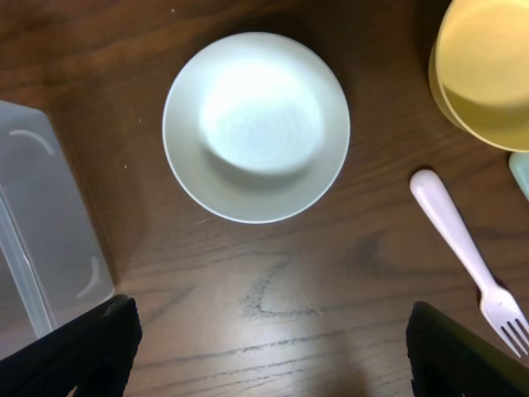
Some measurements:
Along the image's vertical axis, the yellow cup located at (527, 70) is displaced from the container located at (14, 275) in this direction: up.
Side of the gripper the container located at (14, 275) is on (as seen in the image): left
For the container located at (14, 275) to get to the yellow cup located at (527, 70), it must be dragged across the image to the right.
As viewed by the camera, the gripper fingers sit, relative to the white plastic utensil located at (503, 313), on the left.
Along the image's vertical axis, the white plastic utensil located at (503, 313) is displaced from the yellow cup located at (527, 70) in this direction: down.
